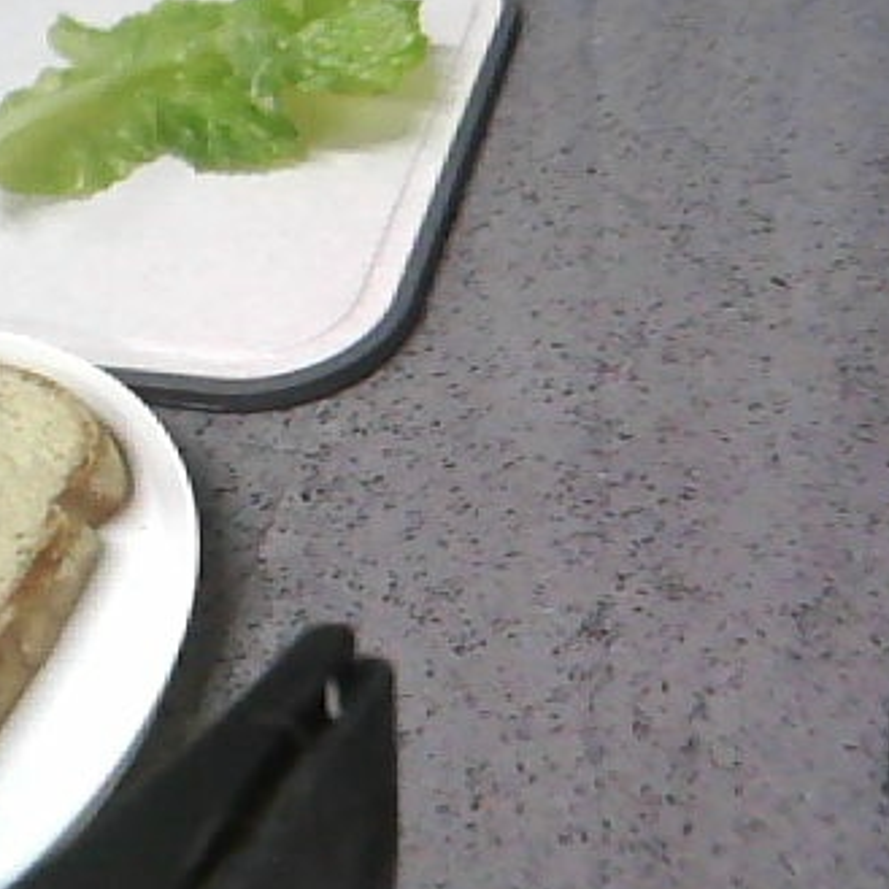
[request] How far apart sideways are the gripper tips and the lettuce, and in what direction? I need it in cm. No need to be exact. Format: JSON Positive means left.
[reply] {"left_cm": 14}
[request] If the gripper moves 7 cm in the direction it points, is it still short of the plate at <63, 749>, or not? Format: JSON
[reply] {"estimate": true}
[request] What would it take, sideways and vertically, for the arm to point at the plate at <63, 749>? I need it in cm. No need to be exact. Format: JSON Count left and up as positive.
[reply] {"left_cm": 12, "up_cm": -10}
